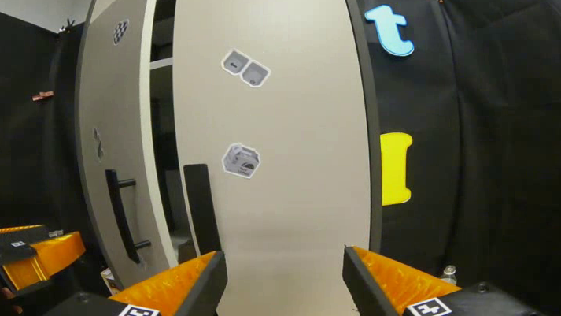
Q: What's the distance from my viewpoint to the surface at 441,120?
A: In this image, the depth of the surface at 441,120 is roughly 95.7 cm.
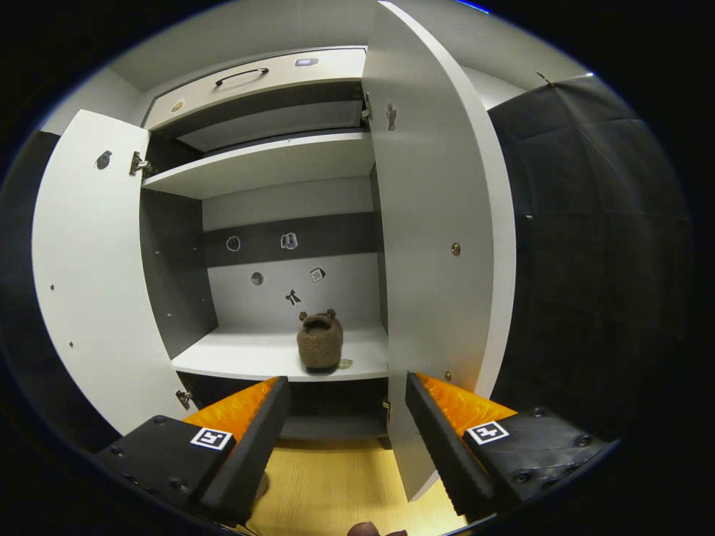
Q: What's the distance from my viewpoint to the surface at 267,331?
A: In this image, the depth of the surface at 267,331 is roughly 61.9 cm.
